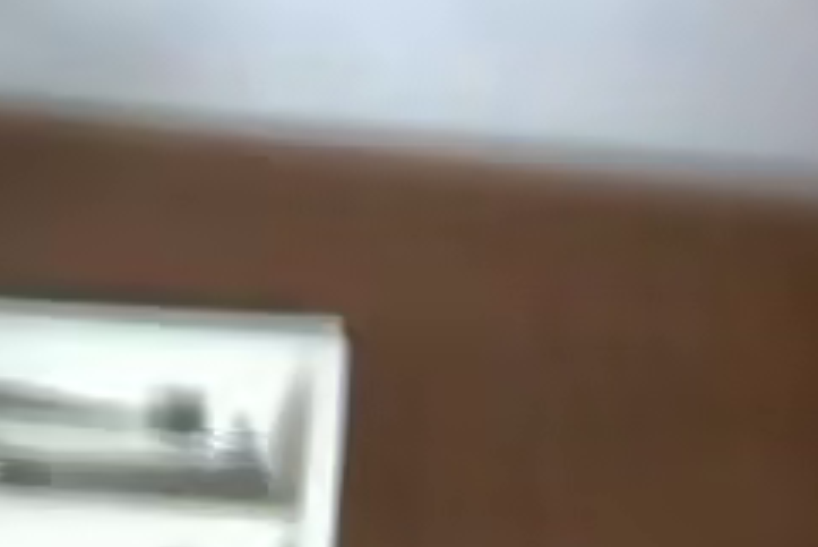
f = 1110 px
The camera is sixty-two centimetres above the table.
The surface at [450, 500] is zero centimetres above the table.
